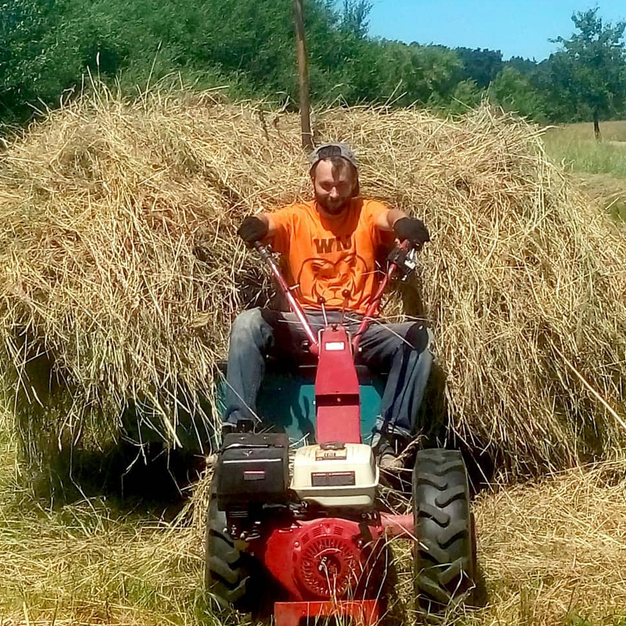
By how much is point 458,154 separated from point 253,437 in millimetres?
2227

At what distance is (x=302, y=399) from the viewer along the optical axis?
14.0 ft

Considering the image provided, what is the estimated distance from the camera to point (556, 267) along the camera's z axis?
4.66 meters

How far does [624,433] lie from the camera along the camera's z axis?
4.88 m

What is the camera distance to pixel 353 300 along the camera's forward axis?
4.52m

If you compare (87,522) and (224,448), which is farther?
(87,522)

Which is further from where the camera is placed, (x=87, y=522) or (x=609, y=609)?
(x=87, y=522)

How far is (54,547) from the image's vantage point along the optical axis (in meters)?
4.44

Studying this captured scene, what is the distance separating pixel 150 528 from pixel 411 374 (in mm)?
1462

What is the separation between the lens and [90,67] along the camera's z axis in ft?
39.2

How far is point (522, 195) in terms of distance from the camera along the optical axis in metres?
4.80

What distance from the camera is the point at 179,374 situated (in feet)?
14.0

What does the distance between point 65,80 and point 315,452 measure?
8.27 m

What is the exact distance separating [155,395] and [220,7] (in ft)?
42.1

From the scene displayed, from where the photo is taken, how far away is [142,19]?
15.1 metres

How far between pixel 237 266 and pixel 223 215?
251 mm

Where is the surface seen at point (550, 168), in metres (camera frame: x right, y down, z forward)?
(1.22, -0.74, 5.01)

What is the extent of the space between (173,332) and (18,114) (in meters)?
6.58

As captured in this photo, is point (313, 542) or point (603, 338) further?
point (603, 338)

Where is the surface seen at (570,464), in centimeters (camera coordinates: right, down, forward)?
(128, 75, 483)

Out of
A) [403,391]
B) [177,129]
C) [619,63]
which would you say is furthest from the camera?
[619,63]

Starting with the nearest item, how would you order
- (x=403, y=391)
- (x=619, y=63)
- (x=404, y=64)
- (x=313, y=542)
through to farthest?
(x=313, y=542)
(x=403, y=391)
(x=404, y=64)
(x=619, y=63)

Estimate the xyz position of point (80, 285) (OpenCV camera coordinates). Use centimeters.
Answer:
(-100, -12, 422)
